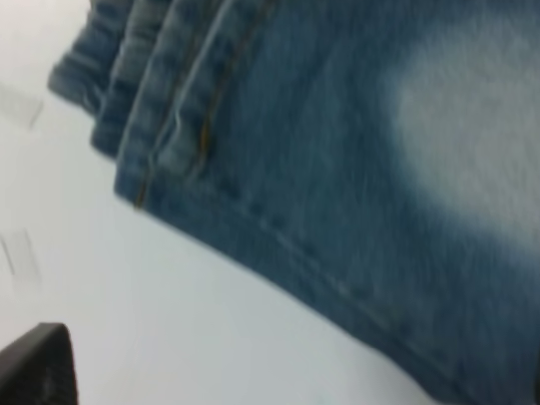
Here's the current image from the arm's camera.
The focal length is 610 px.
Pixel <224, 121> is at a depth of 12 inches.
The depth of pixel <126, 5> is 11 inches.
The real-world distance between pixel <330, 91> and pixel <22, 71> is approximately 6 inches.
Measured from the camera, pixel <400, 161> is 12 inches away.
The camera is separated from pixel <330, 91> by 12 inches.
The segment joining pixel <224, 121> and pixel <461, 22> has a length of 5 inches.
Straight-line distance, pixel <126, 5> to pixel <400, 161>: 6 inches.
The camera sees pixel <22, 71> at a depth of 12 inches.
